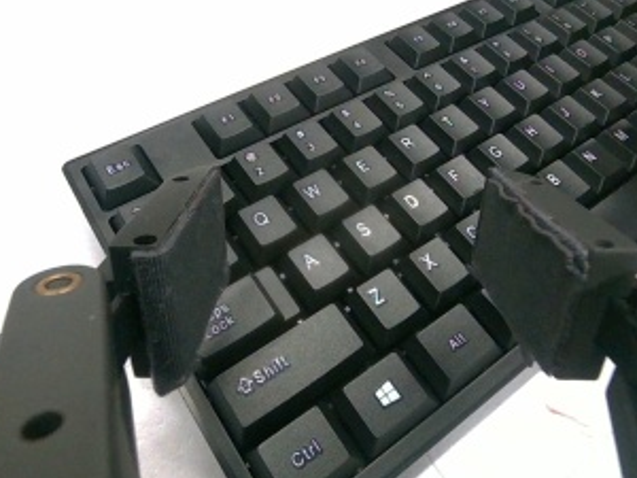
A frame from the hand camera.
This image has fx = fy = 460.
Checking pixel (x=466, y=391) against pixel (x=423, y=128), the farther from the camera turns out to be pixel (x=423, y=128).
The estimated depth of pixel (x=149, y=289) from the camera is 7.1 cm.
From the viewpoint of this photo, pixel (x=572, y=332) is 7.0 cm away.
In camera coordinates, pixel (x=215, y=151) has a depth of 15.0 cm.
The straight-line distance between pixel (x=149, y=289) and pixel (x=572, y=332) is 6.5 cm.
